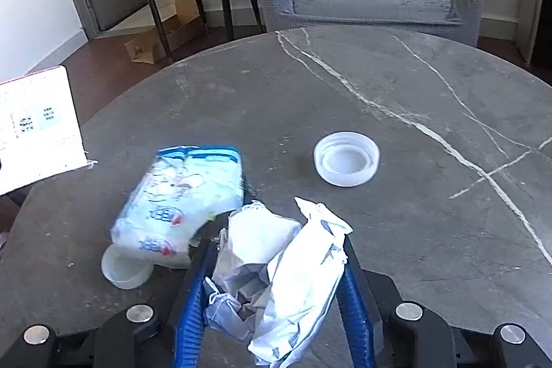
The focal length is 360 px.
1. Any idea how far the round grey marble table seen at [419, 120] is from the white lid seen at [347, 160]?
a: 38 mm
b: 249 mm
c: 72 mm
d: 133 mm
c
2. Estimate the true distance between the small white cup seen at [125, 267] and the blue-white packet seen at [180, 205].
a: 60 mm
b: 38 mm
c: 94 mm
a
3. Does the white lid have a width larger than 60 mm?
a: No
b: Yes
a
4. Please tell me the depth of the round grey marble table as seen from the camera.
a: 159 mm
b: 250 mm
b
